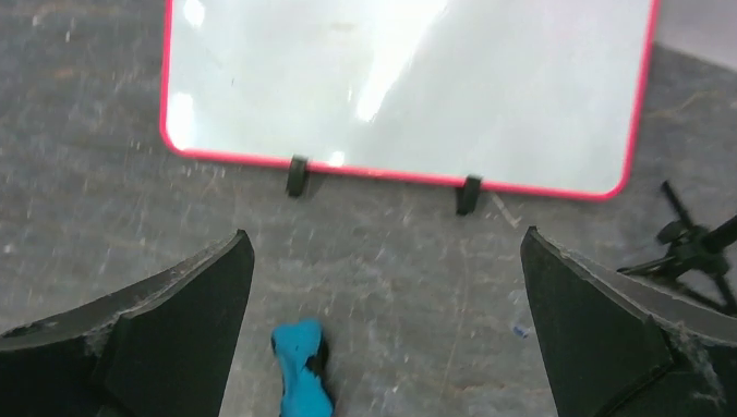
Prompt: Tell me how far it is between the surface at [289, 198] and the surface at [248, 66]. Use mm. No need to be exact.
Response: 121 millimetres

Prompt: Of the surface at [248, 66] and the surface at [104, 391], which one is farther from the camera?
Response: the surface at [248, 66]

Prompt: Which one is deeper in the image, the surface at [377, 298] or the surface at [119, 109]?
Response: the surface at [119, 109]

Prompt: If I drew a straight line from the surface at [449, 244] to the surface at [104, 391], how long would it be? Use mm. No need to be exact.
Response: 361 millimetres

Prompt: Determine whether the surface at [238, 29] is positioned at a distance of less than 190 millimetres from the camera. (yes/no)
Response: no

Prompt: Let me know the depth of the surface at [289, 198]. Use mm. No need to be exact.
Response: 436 millimetres

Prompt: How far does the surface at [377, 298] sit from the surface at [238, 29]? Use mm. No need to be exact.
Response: 258 millimetres

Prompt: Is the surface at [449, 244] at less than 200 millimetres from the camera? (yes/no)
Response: no

